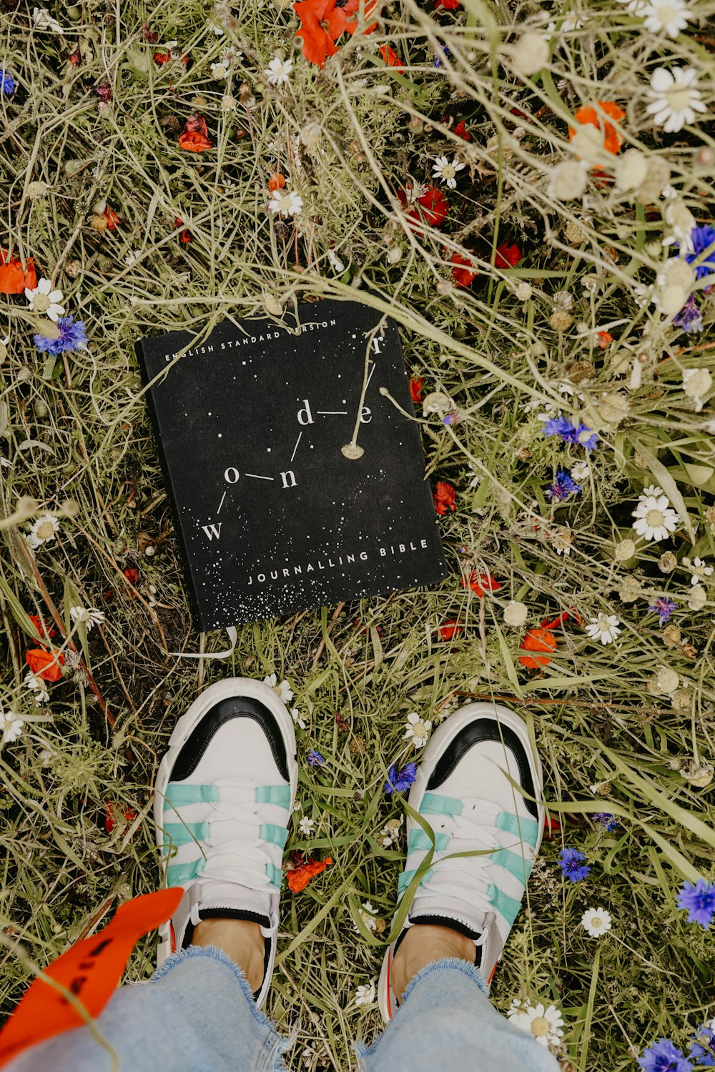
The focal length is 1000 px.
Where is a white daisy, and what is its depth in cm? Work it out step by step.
Position in the image: (674, 98)
Edges: (670, 133), (678, 66)
Span in pixels = sqrt((678 - 670)^2 + (133 - 66)^2) = 67 px
Physical span: about 3.3 cm
Depth = focal length * physical span / span in pixels = 1000 * 3.3 / 67 = 49.3 cm
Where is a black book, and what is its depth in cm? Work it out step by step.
Position in the image: (291, 462)
Edges: (249, 321), (336, 600)
Span in pixels = sqrt((336 - 249)^2 + (600 - 321)^2) = 292 px
Physical span: about 20.0 cm
Depth = focal length * physical span / span in pixels = 1000 * 20.0 / 292 = 68.5 cm
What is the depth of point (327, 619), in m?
0.723
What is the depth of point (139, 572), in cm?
71.6
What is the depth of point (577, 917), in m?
0.728
